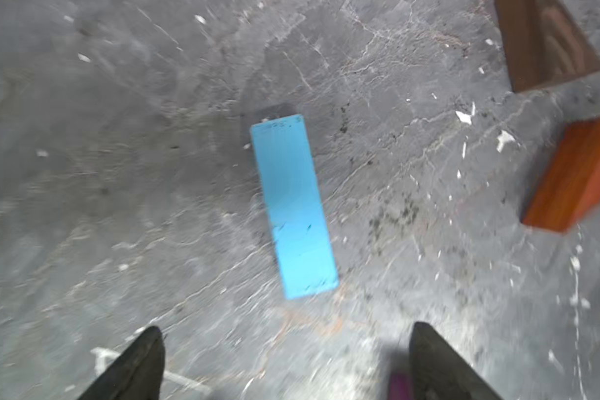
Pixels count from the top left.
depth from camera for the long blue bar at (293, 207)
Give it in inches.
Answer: approx. 6.7 inches
